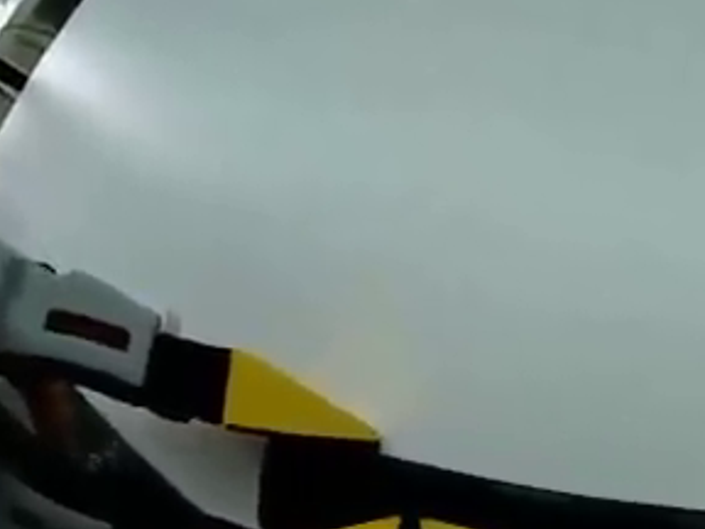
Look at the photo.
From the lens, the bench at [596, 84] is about 0.162 meters away.
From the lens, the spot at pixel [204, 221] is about 0.245 meters away.
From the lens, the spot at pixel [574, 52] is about 0.171 meters away.
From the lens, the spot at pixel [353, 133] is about 0.214 meters away.
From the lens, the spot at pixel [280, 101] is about 0.250 meters away.
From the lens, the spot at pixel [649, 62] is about 0.153 meters away.
